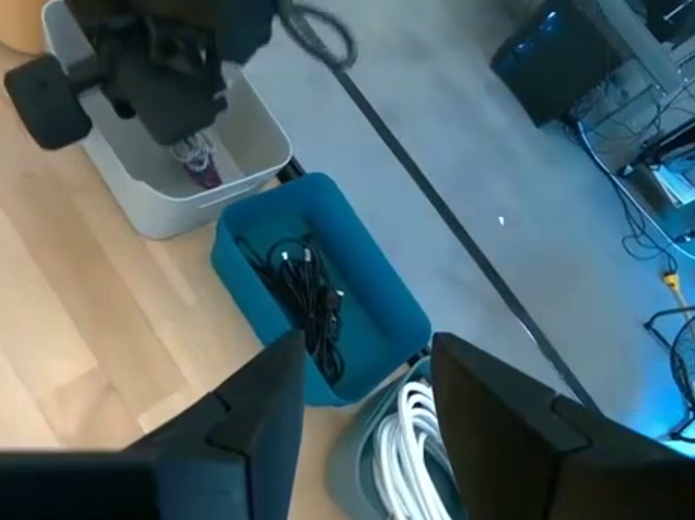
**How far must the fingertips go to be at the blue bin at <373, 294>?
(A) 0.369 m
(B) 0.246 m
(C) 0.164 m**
(A)

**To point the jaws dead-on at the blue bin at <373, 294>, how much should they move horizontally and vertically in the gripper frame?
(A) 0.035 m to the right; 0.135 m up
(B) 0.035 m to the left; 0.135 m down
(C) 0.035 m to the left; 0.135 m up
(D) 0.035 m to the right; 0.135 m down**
(D)

